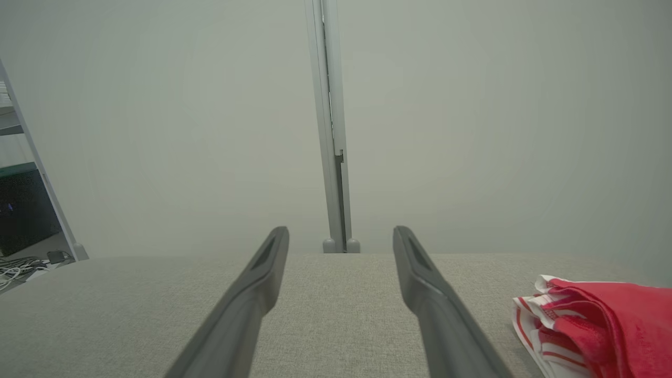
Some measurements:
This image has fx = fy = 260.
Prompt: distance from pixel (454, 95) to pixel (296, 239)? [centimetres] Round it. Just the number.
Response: 57

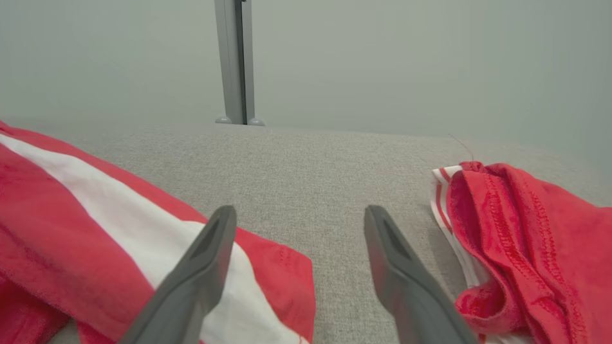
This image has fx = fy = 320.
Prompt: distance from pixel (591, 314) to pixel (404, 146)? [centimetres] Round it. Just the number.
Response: 23

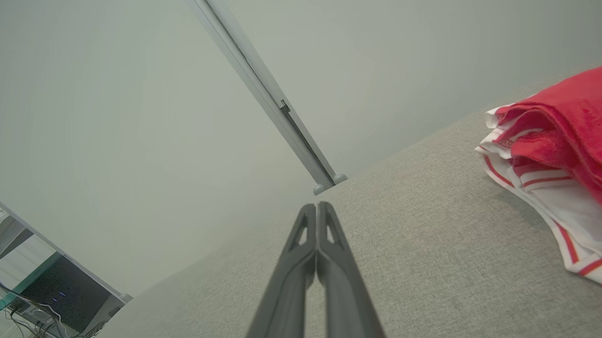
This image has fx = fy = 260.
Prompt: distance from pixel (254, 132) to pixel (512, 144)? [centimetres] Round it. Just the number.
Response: 63

